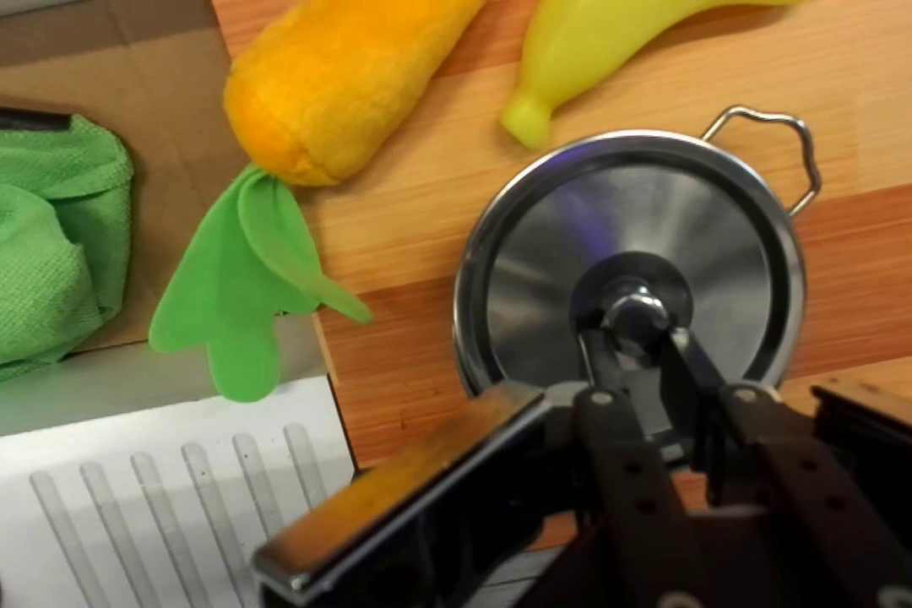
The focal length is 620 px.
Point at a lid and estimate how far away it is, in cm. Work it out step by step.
Location: (639, 209)
Opposite edges: (461, 264), (800, 254)
Span in pixels = √((800 − 461)² + (264 − 254)²) = 339 px
True span ≈ 9.5 cm
Depth = focal length × true span ÷ span in pixels = 620 × 9.5 ÷ 339 = 17.4 cm
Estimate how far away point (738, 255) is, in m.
0.175
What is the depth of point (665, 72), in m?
0.188
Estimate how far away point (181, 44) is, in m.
0.260
